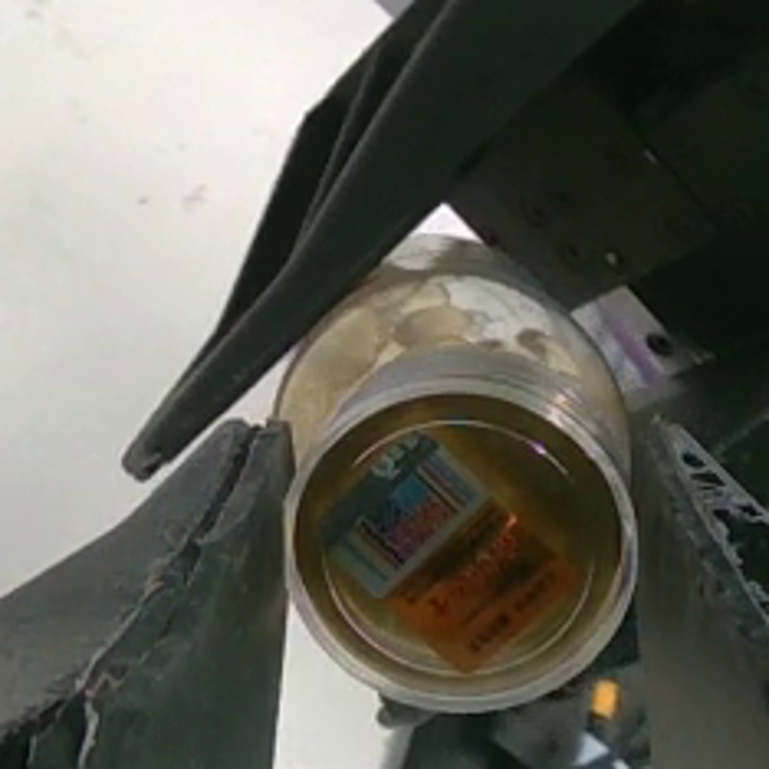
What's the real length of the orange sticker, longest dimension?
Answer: 0.7 inches
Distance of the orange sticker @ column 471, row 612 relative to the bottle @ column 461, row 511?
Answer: 0.4 inches
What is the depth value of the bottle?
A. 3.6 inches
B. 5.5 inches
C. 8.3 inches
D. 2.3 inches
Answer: B
